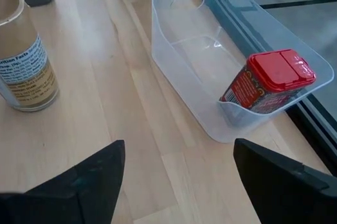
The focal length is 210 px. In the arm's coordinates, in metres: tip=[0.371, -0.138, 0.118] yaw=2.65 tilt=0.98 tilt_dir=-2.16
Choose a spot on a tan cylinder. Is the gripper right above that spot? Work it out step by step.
Tan cylinder: pixel (8, 54)
Spot straight below the gripper: (152, 204)
Offset right in the image ≈ -0.129 m
Offset up in the image ≈ 0.089 m
Image right, in the arm's axes = (cos(yaw), sin(yaw)) = (cos(2.65), sin(2.65)) = (-0.882, 0.472)
Image up, in the arm's axes = (-sin(yaw), cos(yaw)) = (-0.472, -0.882)
Move = offset right · image right + offset up · image up = -0.129 · (-0.882, 0.472) + 0.089 · (-0.472, -0.882) = (0.072, -0.139) m
Goal = tip + move = (0.371, -0.138) + (0.072, -0.139) = (0.443, -0.277) m
Length of the move = √(0.072² + (-0.139)²) = 0.157 m
Lined up (within 0.02 m)? 0.157 ≥ 0.02, so no
